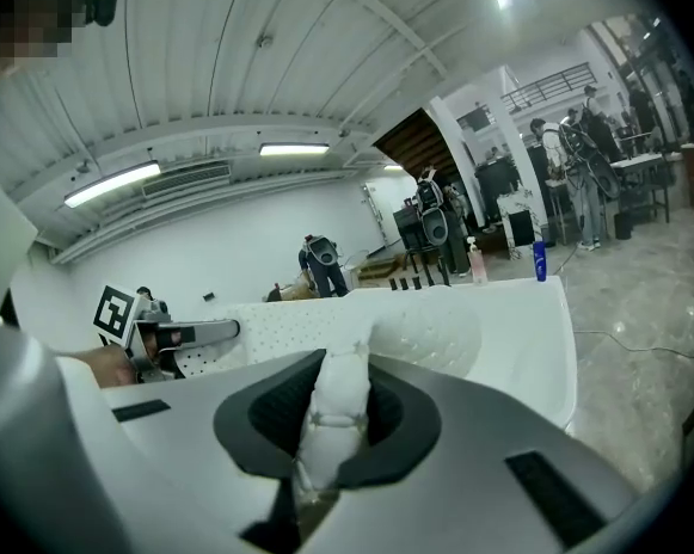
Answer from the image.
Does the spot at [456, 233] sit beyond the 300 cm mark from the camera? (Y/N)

N.

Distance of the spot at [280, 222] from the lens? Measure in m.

About 3.280 m.

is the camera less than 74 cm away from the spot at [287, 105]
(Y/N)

N.

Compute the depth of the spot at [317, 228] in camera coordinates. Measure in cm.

About 378.1 cm.

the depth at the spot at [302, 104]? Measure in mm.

About 1706 mm.

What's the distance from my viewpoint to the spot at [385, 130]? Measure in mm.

About 2763 mm.

